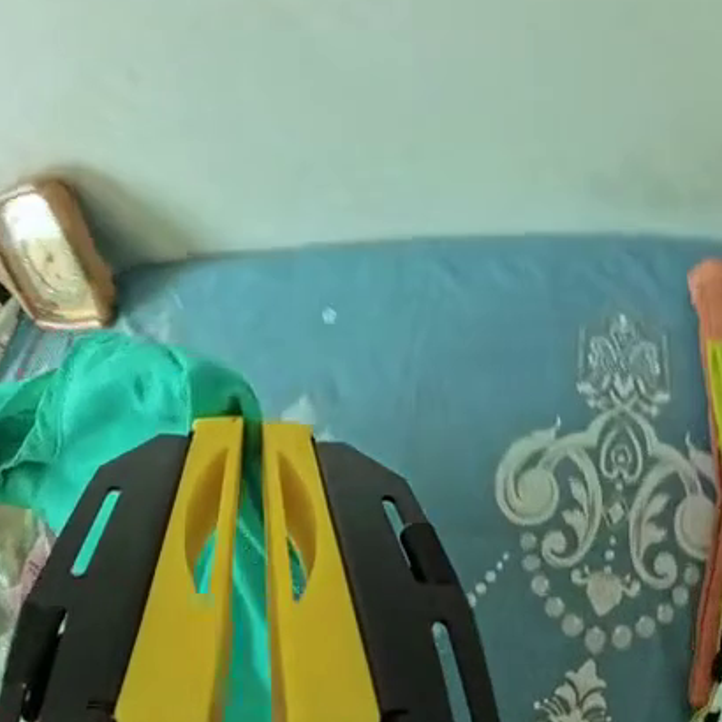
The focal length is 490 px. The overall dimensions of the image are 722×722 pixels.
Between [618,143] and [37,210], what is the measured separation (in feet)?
3.247

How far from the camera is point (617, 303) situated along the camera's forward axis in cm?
55.0

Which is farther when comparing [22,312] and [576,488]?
[22,312]

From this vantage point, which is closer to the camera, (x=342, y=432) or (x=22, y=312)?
(x=342, y=432)

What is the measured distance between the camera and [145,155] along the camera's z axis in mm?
746

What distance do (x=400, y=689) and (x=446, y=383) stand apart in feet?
1.712

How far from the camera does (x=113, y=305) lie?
95.7 centimetres

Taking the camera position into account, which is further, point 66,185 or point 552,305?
point 66,185

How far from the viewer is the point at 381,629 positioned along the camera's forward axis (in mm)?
68

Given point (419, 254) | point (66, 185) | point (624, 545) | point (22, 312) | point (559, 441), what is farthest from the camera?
point (22, 312)

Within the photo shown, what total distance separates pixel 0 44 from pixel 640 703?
115.3cm

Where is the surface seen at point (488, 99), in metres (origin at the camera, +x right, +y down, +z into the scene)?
(0.156, -0.300, 0.535)

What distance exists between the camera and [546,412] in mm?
510

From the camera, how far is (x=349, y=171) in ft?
2.248

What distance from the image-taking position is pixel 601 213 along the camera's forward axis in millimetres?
603

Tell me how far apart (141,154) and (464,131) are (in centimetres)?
51.7

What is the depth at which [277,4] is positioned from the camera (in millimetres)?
492

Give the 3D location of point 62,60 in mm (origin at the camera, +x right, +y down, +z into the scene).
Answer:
(-422, -485, 597)

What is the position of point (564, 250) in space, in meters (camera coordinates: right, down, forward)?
(0.264, -0.144, 0.620)

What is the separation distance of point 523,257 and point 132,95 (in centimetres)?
60.1

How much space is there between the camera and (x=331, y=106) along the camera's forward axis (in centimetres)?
60.1

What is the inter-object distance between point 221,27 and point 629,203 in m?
0.537

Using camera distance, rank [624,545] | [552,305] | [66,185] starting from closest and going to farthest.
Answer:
1. [624,545]
2. [552,305]
3. [66,185]
